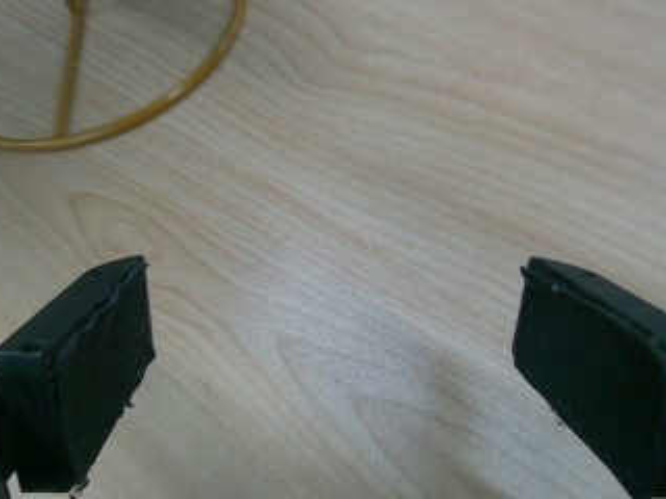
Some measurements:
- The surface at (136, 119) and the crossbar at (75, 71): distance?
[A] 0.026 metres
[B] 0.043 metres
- [B] 0.043 metres
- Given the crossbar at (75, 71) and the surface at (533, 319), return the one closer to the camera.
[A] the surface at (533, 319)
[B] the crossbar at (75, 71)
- [A] the surface at (533, 319)
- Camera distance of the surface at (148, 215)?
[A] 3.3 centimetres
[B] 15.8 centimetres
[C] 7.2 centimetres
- [B] 15.8 centimetres
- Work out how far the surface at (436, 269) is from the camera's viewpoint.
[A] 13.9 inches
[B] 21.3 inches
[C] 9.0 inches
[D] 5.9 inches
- [D] 5.9 inches
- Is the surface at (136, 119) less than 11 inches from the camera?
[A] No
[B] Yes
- [B] Yes
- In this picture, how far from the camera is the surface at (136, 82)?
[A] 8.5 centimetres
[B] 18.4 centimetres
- [B] 18.4 centimetres
